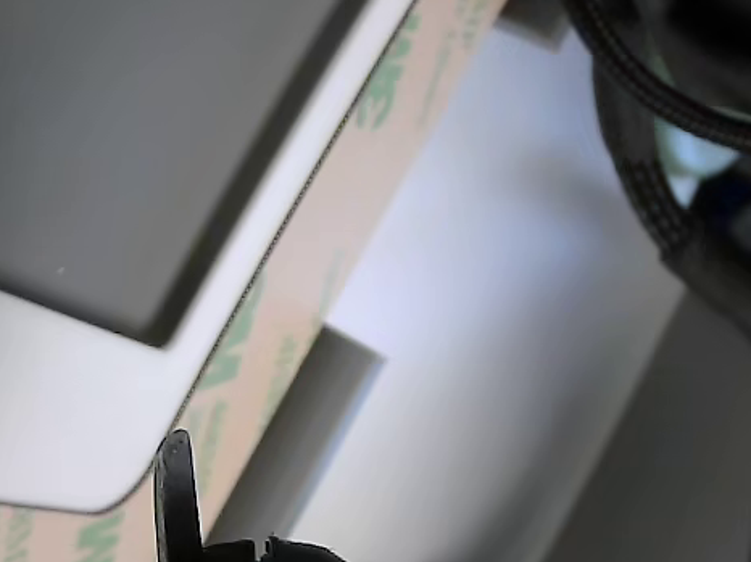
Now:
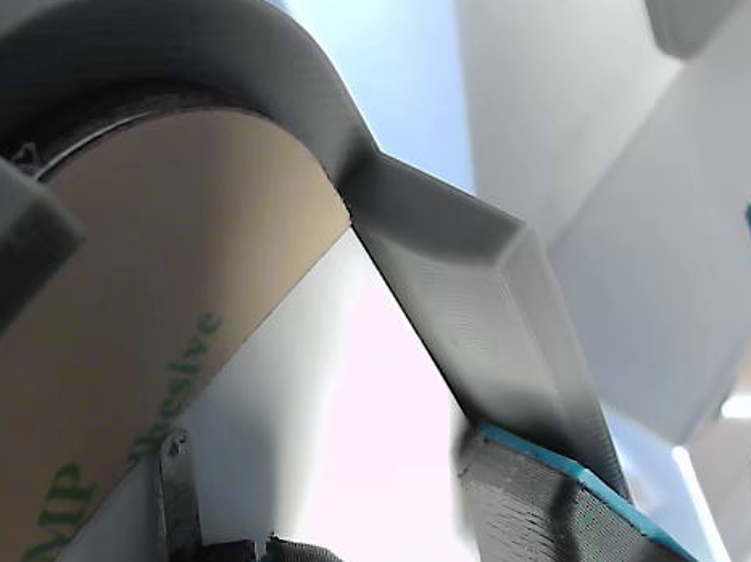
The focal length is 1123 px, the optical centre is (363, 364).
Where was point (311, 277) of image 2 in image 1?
out of view
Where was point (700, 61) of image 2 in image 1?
out of view
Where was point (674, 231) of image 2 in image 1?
out of view
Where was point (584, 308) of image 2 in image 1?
out of view
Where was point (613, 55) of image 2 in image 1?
out of view
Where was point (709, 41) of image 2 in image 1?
out of view
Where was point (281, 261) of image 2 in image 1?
out of view
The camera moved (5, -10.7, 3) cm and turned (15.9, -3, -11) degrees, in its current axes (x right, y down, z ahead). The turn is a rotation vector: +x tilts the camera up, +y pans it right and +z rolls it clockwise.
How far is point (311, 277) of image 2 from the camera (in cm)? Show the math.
In image 1: out of view, so can't triangulate
Depth ≈ 11.5 cm
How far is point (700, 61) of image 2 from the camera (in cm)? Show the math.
In image 1: out of view, so can't triangulate
Depth ≈ 35.9 cm
